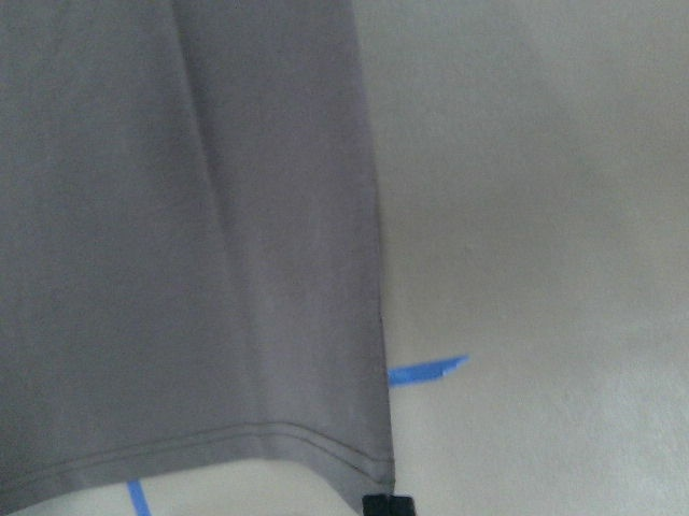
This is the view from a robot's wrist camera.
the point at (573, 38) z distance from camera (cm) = 23
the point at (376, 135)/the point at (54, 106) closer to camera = point at (376, 135)
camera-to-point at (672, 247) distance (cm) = 23
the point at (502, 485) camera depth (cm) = 26
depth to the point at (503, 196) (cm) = 24
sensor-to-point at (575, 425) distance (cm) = 24
